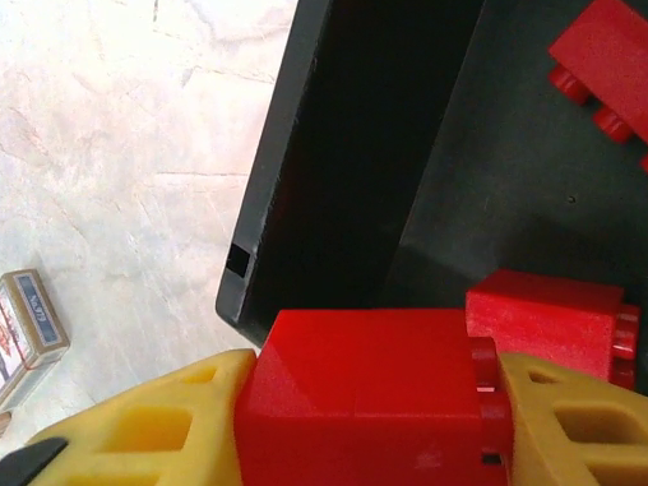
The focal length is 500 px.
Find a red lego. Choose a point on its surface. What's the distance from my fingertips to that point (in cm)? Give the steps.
Where the fingertips would meet: pixel (375, 383), depth: about 9.3 cm
Red lego: pixel (361, 403), depth: about 6.9 cm
Forward = object depth - fingertip depth = 6.9 - 9.3 = -2.4 cm
Right of the fingertips: about -0.2 cm
Down from the fingertips: about -0.6 cm
Straight-line distance = sqrt(forward^2 + right^2 + down^2) = sqrt((-2.4)^2 + (-0.2)^2 + (-0.6)^2) = 2.5 cm
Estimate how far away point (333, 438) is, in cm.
6.6
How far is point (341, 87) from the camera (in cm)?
12.0
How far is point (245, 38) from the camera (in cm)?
22.1
